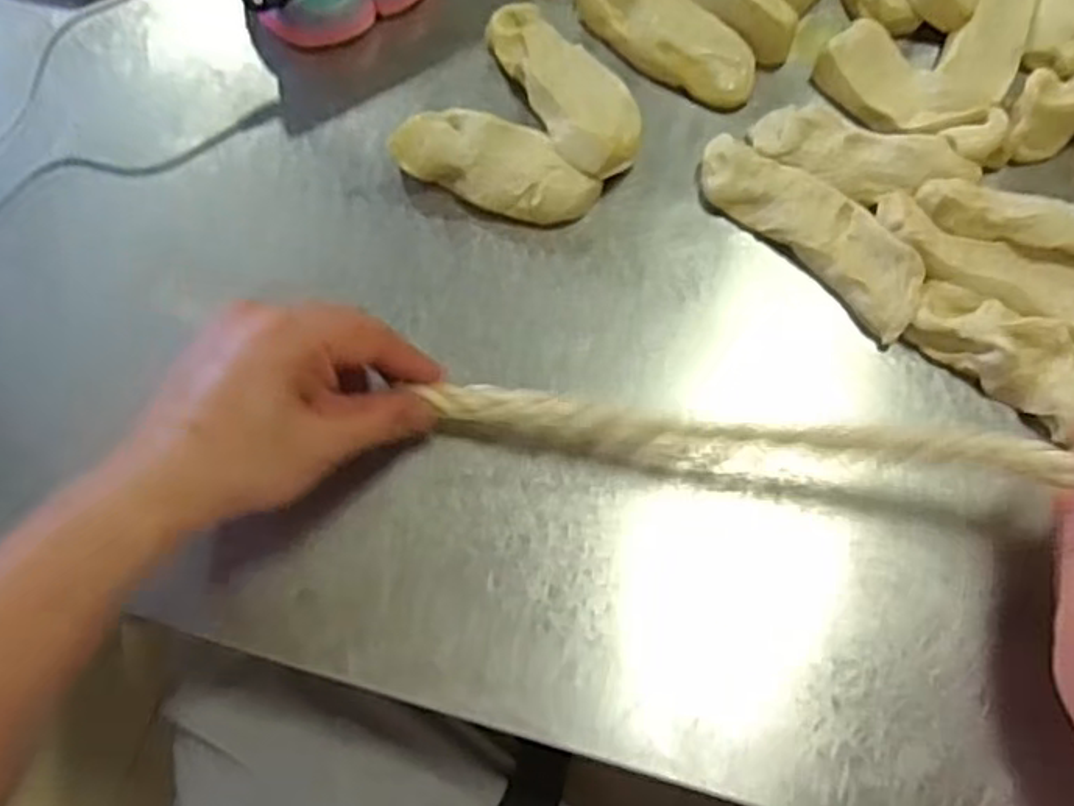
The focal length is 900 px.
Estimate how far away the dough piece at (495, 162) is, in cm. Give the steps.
Edge pixels: (394, 132), (597, 201)
Real span ≈ 12.2 cm
Span in the image = √((597 - 394)² + (201 - 132)²) = 214 px
Depth = focal length · real span / span in the image = 900 · 12.2 / 214 = 51.3 cm
